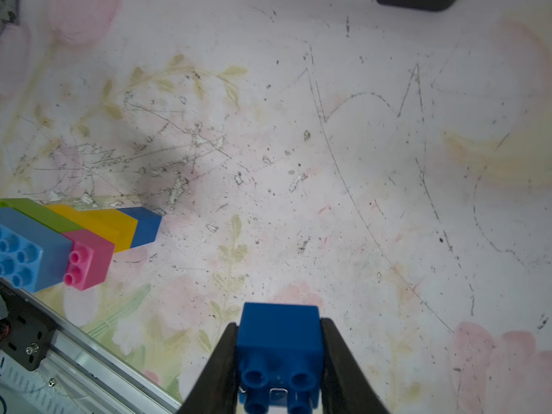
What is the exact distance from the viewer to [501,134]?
0.708ft

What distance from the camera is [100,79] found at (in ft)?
0.962

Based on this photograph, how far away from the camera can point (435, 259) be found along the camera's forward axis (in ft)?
0.759

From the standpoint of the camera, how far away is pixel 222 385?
6.6 cm

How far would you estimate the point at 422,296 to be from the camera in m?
0.235

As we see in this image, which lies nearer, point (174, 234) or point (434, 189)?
point (434, 189)

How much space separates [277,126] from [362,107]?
0.089 metres

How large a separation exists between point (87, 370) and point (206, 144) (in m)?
0.327

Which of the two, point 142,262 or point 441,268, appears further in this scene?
point 142,262

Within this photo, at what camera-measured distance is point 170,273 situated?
28.7 centimetres

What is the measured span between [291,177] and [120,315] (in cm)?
27.7

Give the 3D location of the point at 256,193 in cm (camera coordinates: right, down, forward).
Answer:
(-2.2, -1.4, 26.2)

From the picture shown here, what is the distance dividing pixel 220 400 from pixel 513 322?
0.291 meters

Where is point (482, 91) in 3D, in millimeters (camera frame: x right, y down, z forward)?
(196, -102, 217)

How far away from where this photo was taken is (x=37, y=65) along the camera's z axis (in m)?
0.310

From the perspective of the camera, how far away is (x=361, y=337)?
24.8 centimetres

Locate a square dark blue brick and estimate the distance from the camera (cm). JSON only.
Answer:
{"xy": [279, 340], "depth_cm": 8.3}
